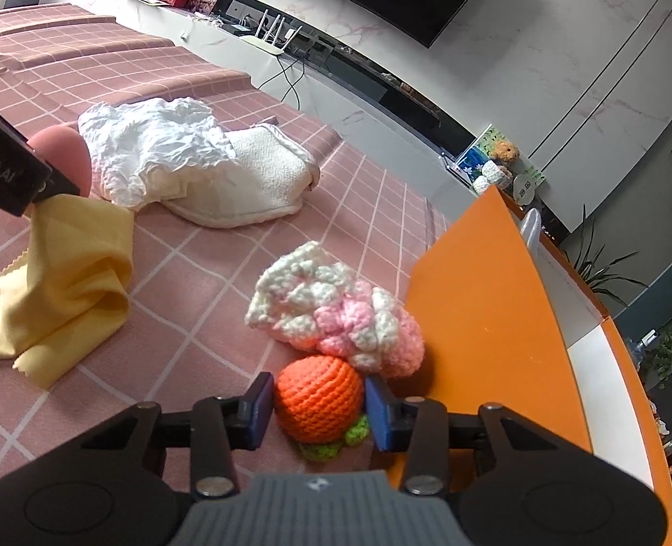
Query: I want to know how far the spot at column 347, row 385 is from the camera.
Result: The spot at column 347, row 385 is at a depth of 0.128 m.
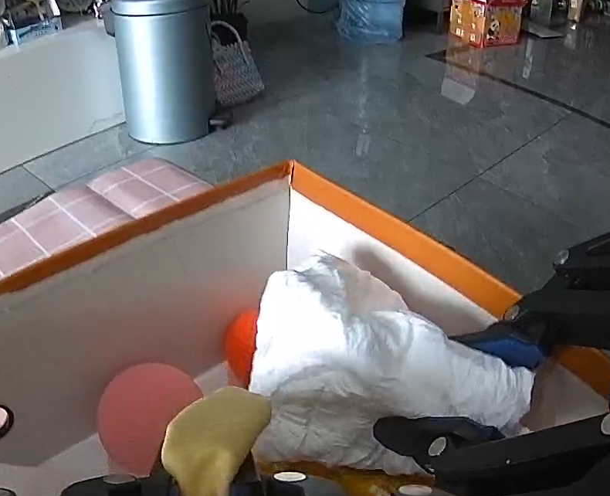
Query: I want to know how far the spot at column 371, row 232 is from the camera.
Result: The spot at column 371, row 232 is at a depth of 0.264 m.
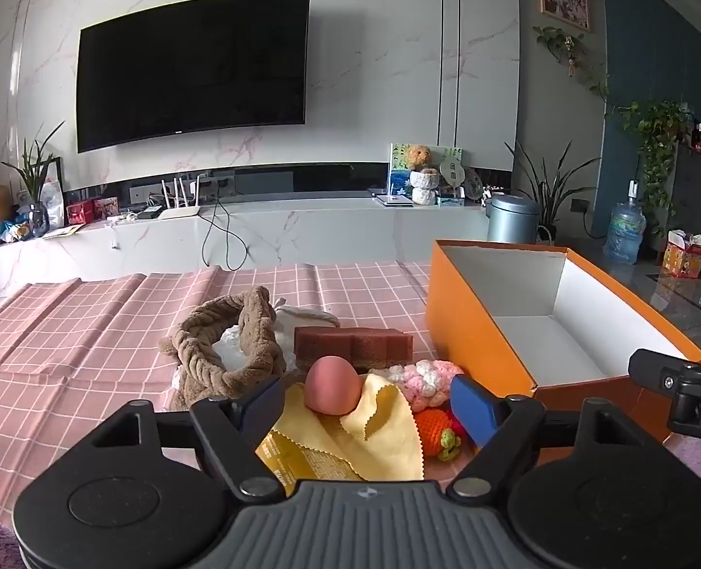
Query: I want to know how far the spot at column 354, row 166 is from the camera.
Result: The spot at column 354, row 166 is at a depth of 1.820 m.
